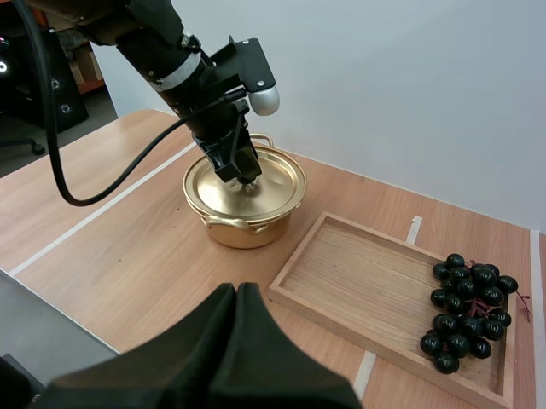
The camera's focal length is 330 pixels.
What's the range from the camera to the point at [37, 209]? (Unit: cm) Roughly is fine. Estimated at 53 centimeters.
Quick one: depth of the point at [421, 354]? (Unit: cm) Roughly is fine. 35 centimeters, roughly.
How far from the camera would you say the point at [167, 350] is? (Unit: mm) The point at [167, 350] sits about 65 millimeters away.
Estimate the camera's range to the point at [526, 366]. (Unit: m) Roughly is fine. 0.35 meters, roughly.
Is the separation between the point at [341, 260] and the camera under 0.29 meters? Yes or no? no
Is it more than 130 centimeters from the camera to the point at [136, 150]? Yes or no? no
